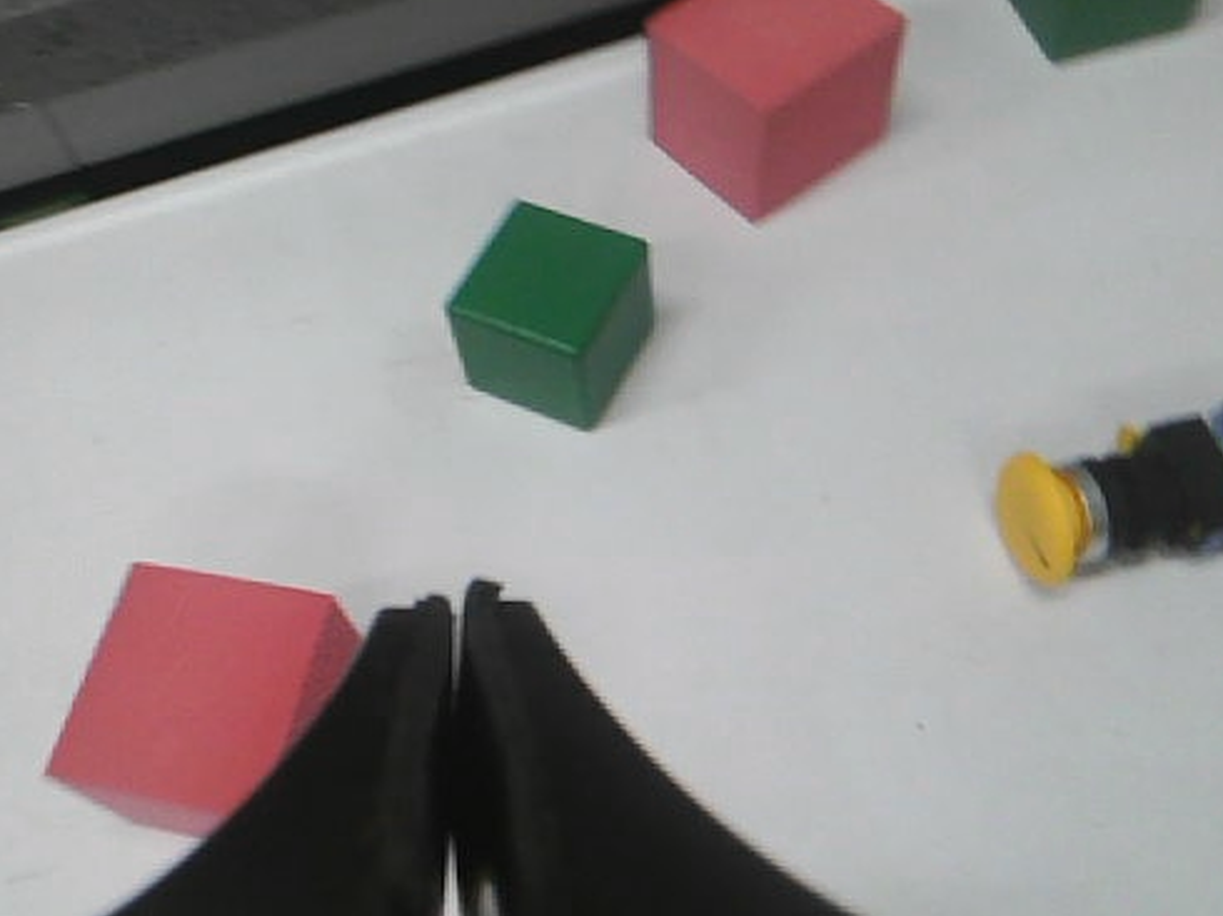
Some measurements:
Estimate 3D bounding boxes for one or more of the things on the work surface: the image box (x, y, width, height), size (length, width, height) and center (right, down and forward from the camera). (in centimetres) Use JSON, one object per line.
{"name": "green cube", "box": [447, 202, 207, 227], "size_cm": [5.0, 5.0, 4.9], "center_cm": [-1.7, -4.1, 39.3]}

